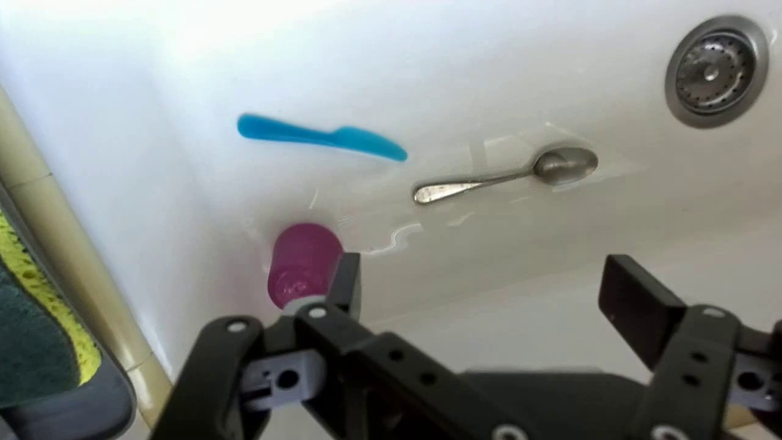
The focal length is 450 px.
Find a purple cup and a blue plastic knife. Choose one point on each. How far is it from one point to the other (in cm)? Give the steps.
Purple cup: at (306, 260), depth ≈ 43.2 cm
Blue plastic knife: at (320, 135), depth ≈ 46.3 cm
Gap across the image ≈ 12.6 cm
Depth gap = 46.3 - 43.2 = 3.1 cm
Straight-line distance = sqrt(gap across the image^2 + depth gap^2) = sqrt(12.6^2 + 3.1^2) = 13.0 cm
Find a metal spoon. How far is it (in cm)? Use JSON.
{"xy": [565, 165], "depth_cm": 49.1}
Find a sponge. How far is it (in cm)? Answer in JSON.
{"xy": [43, 330], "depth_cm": 24.8}
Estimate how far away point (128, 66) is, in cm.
38.7
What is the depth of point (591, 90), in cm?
46.7
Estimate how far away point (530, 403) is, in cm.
8.7
